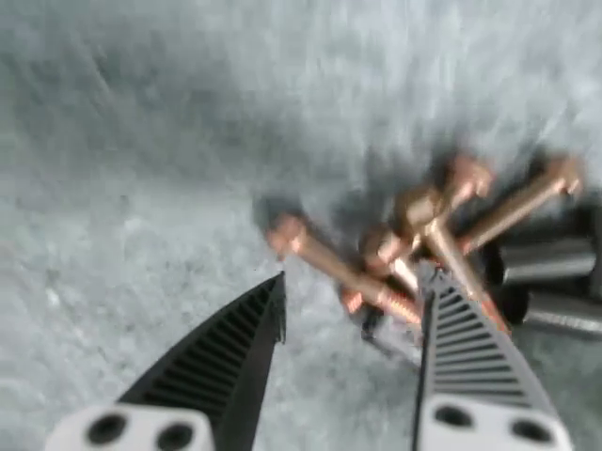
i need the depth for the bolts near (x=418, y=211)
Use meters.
It's 0.147 meters away.

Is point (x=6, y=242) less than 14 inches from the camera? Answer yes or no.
yes

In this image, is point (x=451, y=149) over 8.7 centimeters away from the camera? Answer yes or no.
yes

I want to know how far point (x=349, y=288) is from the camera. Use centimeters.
15.8 centimeters or so.

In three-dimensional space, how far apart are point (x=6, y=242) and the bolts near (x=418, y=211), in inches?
approx 5.8 inches

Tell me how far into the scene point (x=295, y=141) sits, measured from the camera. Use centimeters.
It's 15.6 centimeters away.

